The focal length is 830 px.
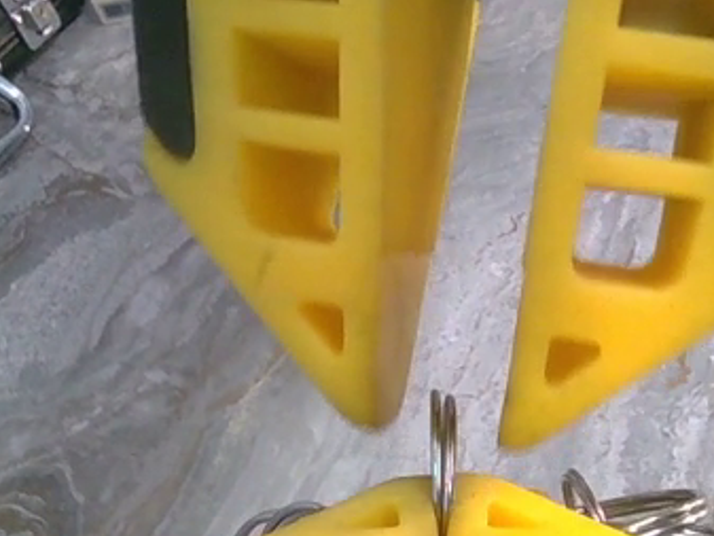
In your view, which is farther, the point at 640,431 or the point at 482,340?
the point at 482,340

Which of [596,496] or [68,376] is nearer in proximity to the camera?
[596,496]

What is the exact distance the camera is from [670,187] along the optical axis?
0.235ft

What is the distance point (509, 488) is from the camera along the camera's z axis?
8.6cm

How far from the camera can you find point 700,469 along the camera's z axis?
25.0 cm

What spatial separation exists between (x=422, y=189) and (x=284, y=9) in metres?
0.031

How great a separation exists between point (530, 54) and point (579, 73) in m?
0.336

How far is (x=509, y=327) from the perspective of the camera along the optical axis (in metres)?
0.298

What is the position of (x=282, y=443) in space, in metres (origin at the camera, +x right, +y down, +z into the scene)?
(-0.025, 0.059, 0.289)

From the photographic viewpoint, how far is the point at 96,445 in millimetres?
304

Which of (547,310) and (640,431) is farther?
(640,431)

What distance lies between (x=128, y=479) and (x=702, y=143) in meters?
0.259

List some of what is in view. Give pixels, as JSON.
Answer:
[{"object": "keyring", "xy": [443, 445]}]

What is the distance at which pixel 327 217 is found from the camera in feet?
0.312

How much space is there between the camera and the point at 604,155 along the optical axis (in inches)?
2.83

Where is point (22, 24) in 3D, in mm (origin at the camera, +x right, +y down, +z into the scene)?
(-176, -129, 445)

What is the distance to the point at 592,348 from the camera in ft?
0.267

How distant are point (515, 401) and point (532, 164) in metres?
0.272
